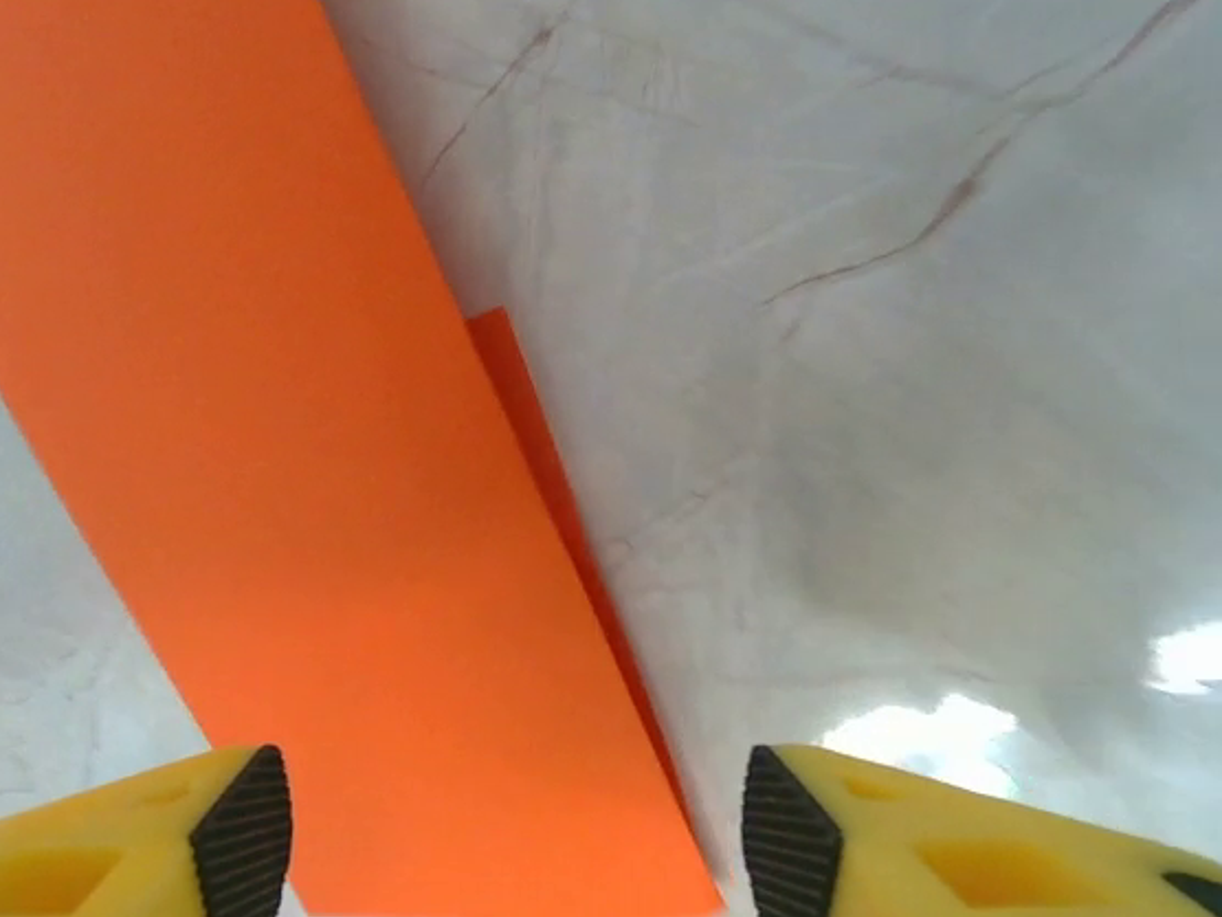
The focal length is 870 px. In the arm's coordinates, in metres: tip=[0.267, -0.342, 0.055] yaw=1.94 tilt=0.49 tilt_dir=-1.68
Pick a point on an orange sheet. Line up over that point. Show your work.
Orange sheet: pixel (115, 135)
Where the gripper would land: (623, 648)
Offset right in the image ≈ -0.083 m
Offset up in the image ≈ 0.075 m
Image right, in the arm's axes = (cos(yaw), sin(yaw)) = (cos(1.94), sin(1.94)) = (-0.361, 0.933)
Image up, in the arm's axes = (-sin(yaw), cos(yaw)) = (-0.933, -0.361)
Move = offset right × image right + offset up × image up = -0.083 × (-0.361, 0.933) + 0.075 × (-0.933, -0.361) = (-0.040, -0.105) m
Goal = tip + move = (0.267, -0.342) + (-0.040, -0.105) = (0.227, -0.447) m
Length of the move = √((-0.040)² + (-0.105)²) = 0.112 m
Already lined up (within 0.02 m)? 0.112 ≥ 0.02, so no
